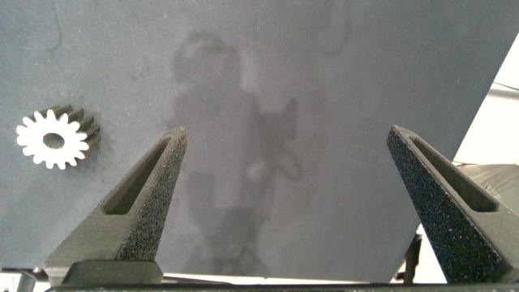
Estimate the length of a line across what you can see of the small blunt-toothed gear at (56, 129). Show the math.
Actual size ~ 4.8 cm
Endpoints: (50, 107), (66, 163)
Size in the image = sqrt((66 - 50)**2 + (163 - 107)**2) = 58 px
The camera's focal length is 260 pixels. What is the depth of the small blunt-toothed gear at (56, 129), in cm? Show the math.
Depth = focal length * actual size / size in the image = 260 * 4.8 / 58 = 21.5 cm
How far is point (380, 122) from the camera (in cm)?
30.8
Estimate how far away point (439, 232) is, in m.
0.088
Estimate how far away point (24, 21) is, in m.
0.211
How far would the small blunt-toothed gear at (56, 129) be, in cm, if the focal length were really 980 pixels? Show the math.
Depth = focal length * actual size / size in the image = 980 * 4.8 / 58 = 81.1 cm
